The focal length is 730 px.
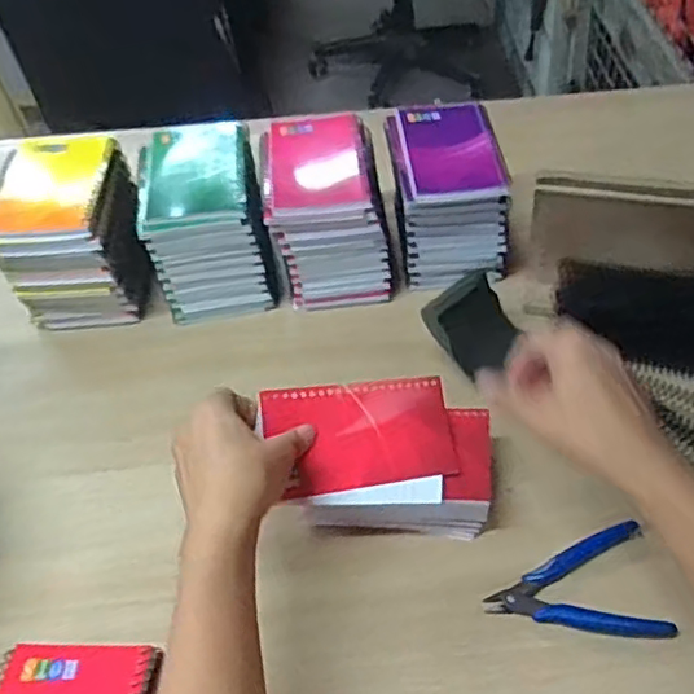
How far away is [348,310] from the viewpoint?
0.73m

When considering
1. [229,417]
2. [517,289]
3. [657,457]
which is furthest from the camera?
[517,289]

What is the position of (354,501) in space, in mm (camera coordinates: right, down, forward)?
(6, 109, 504)

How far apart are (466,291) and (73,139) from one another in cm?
41.2

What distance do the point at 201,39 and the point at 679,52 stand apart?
1531 millimetres

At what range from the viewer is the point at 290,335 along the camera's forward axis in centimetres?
72.0

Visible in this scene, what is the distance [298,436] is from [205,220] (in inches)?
9.35

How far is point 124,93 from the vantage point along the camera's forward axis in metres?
2.61

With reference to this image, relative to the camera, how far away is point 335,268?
0.70m

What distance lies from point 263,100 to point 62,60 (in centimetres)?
64.6

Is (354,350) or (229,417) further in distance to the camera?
(354,350)

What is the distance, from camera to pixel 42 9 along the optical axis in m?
2.45

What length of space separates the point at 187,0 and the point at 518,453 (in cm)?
219.8

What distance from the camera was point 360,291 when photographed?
2.385ft

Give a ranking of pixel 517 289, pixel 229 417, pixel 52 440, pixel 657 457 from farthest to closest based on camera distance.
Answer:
pixel 517 289
pixel 52 440
pixel 229 417
pixel 657 457

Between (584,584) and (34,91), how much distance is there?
262.0 centimetres

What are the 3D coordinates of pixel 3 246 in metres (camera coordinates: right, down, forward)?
(-0.285, -0.081, 0.674)

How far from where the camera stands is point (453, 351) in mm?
629

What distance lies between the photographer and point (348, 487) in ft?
1.69

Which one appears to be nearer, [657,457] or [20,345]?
[657,457]

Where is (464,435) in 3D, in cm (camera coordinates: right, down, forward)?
(8.9, 6.8, 53.7)

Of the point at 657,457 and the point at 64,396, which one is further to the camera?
the point at 64,396

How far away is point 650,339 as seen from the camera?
0.63 m
